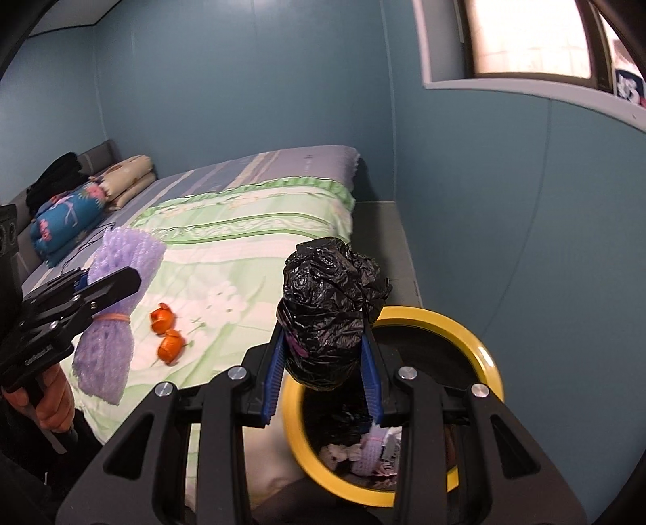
1. For the yellow-rimmed trash bin at x=480, y=350 and the surface at x=304, y=64, which is farther from the camera?
The more distant is the surface at x=304, y=64.
2. Determine whether the crumpled black plastic bag at x=331, y=299 is positioned at a distance of less than 2 inches from the camera.
No
3. Determine the distance from the surface at x=312, y=351 to the green bedspread at x=242, y=242.
roughly 21.3 inches
4. Say the depth of the green bedspread at x=242, y=242.
Around 23.4 inches.
5. what depth is the surface at x=482, y=257 at
It's roughly 17.6 inches from the lens.
6. How far off is the surface at x=282, y=79 from whoever took this picture?
Around 52.7 inches.
7. Give me the depth of the surface at x=312, y=351.
Looks like 3.8 inches.
8. Say the depth of the surface at x=400, y=67.
38.1 inches, roughly.
